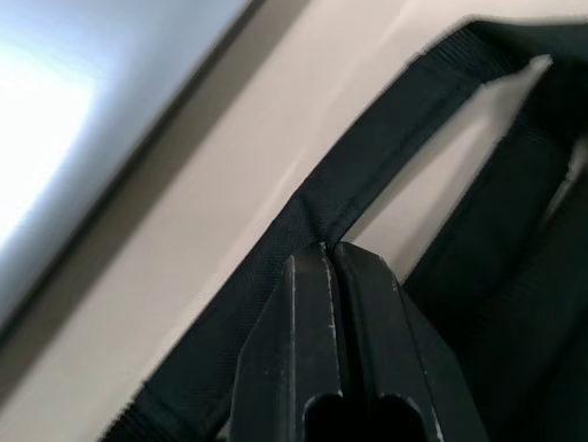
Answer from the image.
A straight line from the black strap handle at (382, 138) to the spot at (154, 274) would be 6.4 centimetres long.
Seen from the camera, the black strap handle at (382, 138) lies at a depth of 10.3 centimetres.
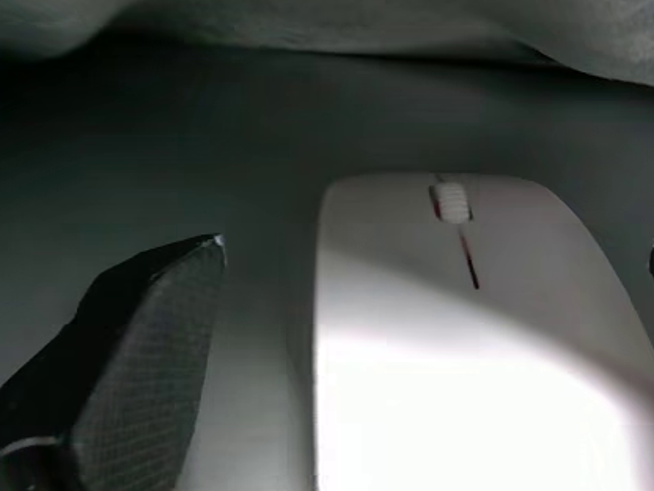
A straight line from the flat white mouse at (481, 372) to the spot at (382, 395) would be 1.6 centimetres long.
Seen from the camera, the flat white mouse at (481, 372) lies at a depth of 9.7 centimetres.
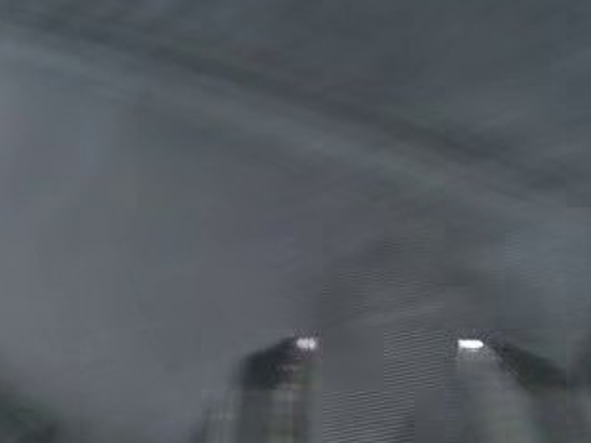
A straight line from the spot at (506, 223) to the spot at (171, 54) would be 10.8 centimetres long.
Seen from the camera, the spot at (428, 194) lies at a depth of 17.5 centimetres.
